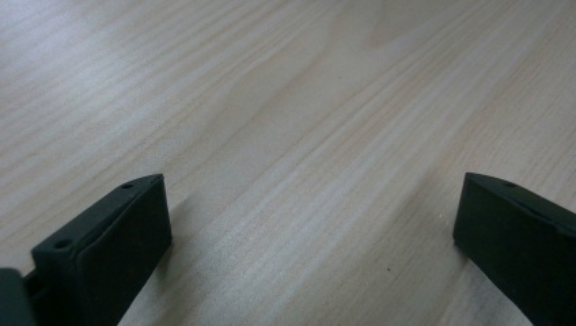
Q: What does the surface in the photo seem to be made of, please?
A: It seems to be made of pale wood, or a laminate with a wood-grain look.
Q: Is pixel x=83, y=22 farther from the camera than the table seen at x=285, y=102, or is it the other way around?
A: The farther one is pixel x=83, y=22.
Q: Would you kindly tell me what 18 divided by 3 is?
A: 18 divided by 3 is 6.
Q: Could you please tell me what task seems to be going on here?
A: No clear task can be seen, as the open gripper is just above a bare surface with nothing between its jaws.
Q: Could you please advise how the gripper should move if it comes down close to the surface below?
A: Slowly and gently, to avoid scratching.
